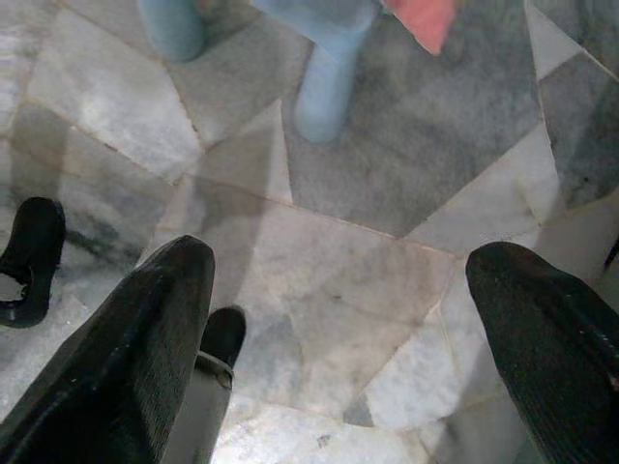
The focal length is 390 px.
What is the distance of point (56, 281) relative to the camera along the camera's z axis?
0.600m

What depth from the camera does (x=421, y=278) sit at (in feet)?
2.159

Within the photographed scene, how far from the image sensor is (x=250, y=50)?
25.34 inches

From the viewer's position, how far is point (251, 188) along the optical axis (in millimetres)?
635

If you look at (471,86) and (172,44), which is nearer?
(172,44)

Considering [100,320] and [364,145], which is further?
[364,145]

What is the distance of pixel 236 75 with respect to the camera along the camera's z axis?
2.100ft

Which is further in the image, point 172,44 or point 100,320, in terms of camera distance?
point 172,44

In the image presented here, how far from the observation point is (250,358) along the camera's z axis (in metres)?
0.626

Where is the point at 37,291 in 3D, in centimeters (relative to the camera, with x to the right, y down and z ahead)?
(-38.8, 8.5, 56.1)

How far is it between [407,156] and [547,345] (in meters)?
0.626

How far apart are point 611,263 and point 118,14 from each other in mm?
911

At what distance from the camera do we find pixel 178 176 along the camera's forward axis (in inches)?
24.58

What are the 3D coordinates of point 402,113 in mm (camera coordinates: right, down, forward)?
(162, -202, 666)

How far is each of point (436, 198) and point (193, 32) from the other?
1.528ft

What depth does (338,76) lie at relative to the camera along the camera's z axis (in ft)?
1.511

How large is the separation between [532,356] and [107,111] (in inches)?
27.02
